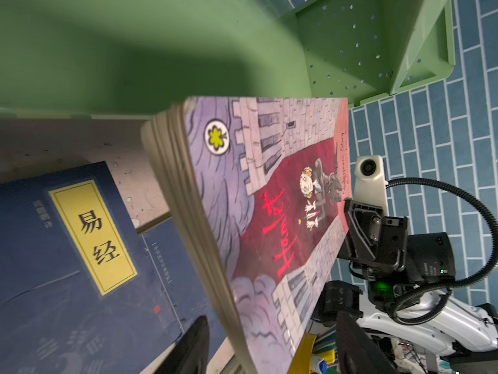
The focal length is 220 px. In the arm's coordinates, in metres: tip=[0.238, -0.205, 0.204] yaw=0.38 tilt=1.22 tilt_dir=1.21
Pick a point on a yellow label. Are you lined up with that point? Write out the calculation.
Yellow label: pixel (80, 205)
Going straight down, the gripper lands at: (256, 322)
Gap right in the picture: about -0.013 m
Gap up in the picture: about 0.071 m
Picture right, in the arm's axes = (cos(yaw), sin(yaw)) = (cos(0.38), sin(0.38)) = (0.929, 0.371)
Picture up, in the arm's axes = (-sin(yaw), cos(yaw)) = (-0.371, 0.929)
Move = gap right * picture right + gap up * picture up = -0.013 * (0.929, 0.371) + 0.071 * (-0.371, 0.929) = (-0.038, 0.061) m
New position = tip + move = (0.238, -0.205) + (-0.038, 0.061) = (0.200, -0.144) m
Distance to move = sqrt((-0.038)^2 + 0.061^2) = 0.072 m
Lined up (within 0.02 m)? 0.072 >= 0.02, so no
